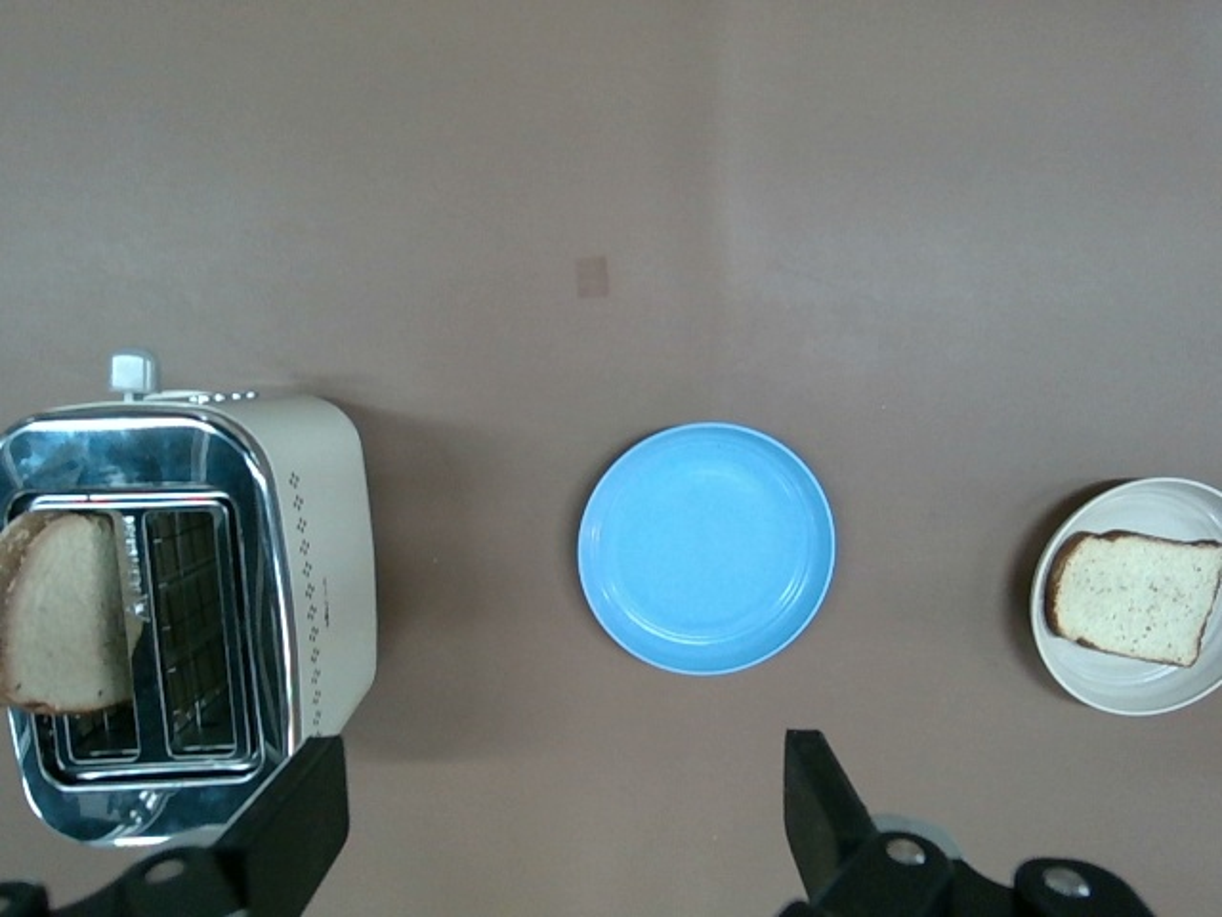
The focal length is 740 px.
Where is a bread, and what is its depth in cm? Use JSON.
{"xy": [1131, 593], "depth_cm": 59.3}
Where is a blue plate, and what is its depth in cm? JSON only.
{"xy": [707, 543], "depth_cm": 58.3}
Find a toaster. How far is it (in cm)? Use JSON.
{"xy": [231, 495], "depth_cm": 38.8}
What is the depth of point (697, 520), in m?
0.580
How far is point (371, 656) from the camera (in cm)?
55.3
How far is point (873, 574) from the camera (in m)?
0.600
